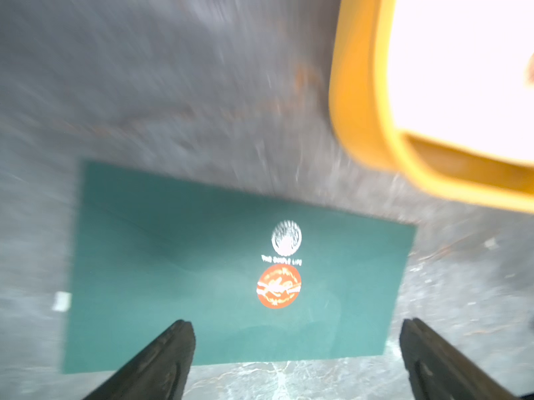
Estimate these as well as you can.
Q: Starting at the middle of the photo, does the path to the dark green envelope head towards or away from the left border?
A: Towards
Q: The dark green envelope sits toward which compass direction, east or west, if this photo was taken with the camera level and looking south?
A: East
